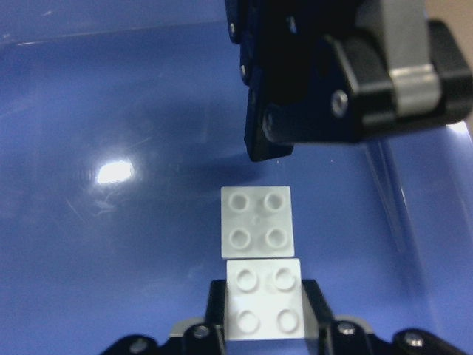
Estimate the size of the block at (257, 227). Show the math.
Physical size ≈ 3.2 cm
Opposite edges: (256, 187), (258, 257)
Size in the image = √((258 − 256)² + (257 − 187)²) = 70 px
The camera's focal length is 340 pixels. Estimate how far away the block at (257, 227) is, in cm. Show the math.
Depth = focal length × physical size ÷ size in the image = 340 × 3.2 ÷ 70 = 15.5 cm
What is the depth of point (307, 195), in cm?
17.7
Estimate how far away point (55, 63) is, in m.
0.198
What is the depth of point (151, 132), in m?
0.187
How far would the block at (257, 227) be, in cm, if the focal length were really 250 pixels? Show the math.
Depth = focal length × physical size ÷ size in the image = 250 × 3.2 ÷ 70 = 11.4 cm
